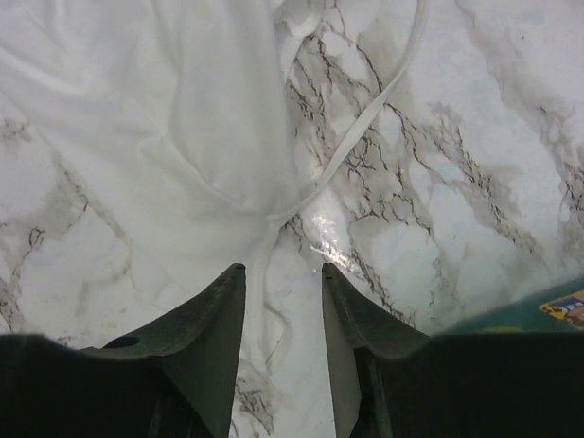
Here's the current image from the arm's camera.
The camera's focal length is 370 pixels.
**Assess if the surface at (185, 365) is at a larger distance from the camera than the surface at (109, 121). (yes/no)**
no

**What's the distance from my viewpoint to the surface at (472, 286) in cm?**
25

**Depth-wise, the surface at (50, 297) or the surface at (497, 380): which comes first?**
surface at (497, 380)

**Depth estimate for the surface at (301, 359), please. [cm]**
25

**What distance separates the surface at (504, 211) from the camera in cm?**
24

